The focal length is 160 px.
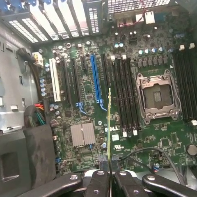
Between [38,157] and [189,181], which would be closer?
[38,157]

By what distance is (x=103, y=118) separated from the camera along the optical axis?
325 mm

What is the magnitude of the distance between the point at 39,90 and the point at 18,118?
0.095 meters

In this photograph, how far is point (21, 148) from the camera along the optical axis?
0.206m

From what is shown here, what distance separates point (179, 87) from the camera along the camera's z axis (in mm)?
318

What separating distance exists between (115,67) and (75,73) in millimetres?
82

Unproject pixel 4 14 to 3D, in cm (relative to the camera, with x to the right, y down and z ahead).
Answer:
(-13.3, -11.9, 23.0)

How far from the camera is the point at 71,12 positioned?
0.246m

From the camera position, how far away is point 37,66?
326 millimetres

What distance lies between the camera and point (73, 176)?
0.282ft

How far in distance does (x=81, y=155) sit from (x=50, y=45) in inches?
9.18

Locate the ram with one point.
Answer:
(109,119)

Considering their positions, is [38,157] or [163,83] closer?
[38,157]

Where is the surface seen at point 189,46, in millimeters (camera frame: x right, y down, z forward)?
(178, -101, 312)

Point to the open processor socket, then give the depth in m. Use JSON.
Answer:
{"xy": [158, 96], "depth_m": 0.320}

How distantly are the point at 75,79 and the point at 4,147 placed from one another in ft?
0.591

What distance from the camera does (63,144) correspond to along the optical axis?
325 millimetres

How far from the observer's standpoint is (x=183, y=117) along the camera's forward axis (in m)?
0.313
